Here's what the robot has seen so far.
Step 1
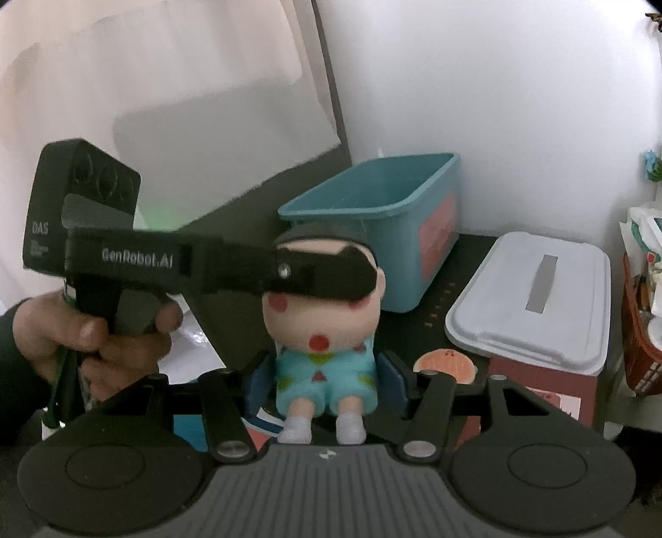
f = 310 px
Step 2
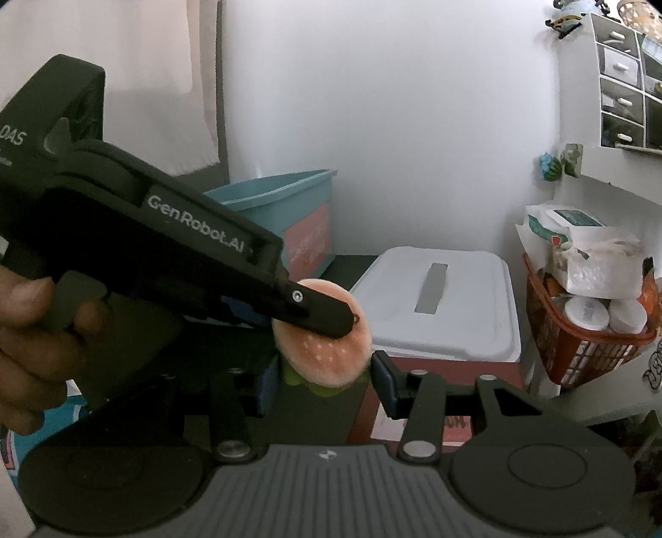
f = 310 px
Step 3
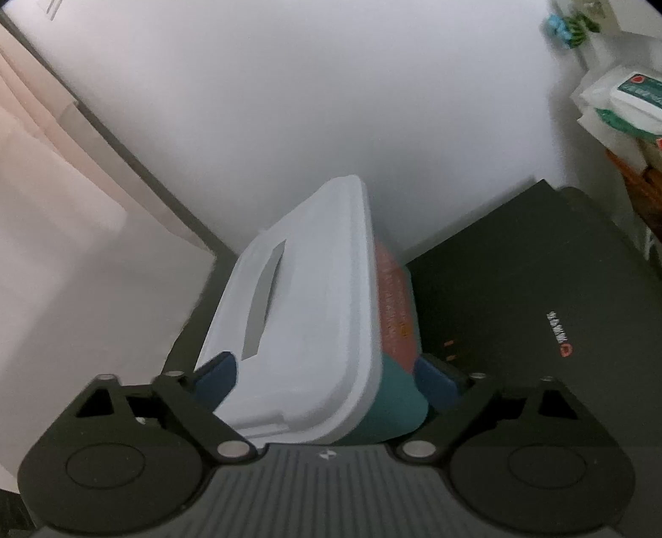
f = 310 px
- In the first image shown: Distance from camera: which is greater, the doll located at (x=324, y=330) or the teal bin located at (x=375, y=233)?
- the teal bin
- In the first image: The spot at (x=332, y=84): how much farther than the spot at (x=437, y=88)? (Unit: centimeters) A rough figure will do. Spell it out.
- ten centimetres
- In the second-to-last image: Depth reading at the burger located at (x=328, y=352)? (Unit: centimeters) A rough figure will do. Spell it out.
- thirteen centimetres
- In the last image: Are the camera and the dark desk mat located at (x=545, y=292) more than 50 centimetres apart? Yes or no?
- no
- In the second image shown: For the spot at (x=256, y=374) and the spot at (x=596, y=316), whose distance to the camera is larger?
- the spot at (x=596, y=316)
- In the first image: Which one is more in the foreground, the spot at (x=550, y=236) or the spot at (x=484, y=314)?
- the spot at (x=484, y=314)
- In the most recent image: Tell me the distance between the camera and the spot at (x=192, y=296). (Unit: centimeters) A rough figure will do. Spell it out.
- thirty-eight centimetres
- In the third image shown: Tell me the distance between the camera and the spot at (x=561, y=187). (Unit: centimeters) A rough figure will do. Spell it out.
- thirty-five centimetres
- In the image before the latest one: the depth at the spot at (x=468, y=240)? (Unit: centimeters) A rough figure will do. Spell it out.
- fifty centimetres
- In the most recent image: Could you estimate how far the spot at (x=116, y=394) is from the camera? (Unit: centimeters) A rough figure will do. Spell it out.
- seven centimetres
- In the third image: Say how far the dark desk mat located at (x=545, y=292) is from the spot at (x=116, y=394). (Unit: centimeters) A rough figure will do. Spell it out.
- thirty-two centimetres
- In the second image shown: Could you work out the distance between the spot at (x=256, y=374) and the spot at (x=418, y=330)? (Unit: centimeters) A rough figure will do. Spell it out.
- twenty-two centimetres
